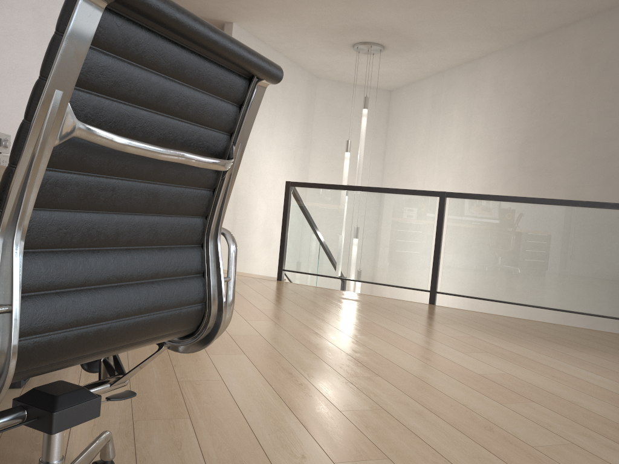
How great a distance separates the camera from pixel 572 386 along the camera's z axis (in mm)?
2559

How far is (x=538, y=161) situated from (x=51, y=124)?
17.5 ft

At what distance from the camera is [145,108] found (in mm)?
832

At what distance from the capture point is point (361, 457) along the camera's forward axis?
1599mm

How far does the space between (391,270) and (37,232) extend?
434 centimetres

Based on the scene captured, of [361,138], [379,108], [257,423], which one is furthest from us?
[379,108]

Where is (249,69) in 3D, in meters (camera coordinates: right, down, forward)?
(-0.11, -0.29, 0.95)

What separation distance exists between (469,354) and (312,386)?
3.96 ft

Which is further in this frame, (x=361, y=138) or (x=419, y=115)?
(x=419, y=115)

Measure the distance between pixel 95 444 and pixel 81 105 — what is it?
32.1 inches

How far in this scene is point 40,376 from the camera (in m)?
2.04

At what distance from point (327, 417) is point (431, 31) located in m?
4.73

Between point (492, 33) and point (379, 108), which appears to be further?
point (379, 108)

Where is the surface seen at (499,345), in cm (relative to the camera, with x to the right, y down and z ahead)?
(117, 70, 330)

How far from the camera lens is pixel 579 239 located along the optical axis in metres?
4.27

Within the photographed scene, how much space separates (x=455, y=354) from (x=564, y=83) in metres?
3.35

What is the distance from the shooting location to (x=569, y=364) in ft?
9.79

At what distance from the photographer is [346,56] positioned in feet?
22.0

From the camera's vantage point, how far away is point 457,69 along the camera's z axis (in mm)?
6704

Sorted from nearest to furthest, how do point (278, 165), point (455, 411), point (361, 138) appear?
1. point (455, 411)
2. point (361, 138)
3. point (278, 165)

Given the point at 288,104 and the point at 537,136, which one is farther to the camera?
the point at 288,104

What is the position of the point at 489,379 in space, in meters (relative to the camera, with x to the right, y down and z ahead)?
(0.85, 0.70, 2.54)

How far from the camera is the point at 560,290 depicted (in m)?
4.32
